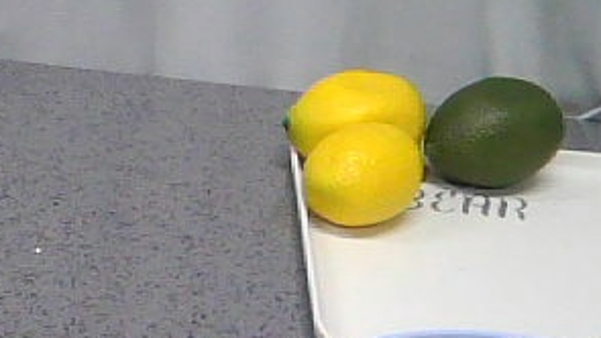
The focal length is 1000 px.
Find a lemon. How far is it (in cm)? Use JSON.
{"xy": [361, 176], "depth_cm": 53.7}
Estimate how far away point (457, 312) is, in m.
0.498
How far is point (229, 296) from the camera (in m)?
0.496
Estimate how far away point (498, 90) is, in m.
0.603
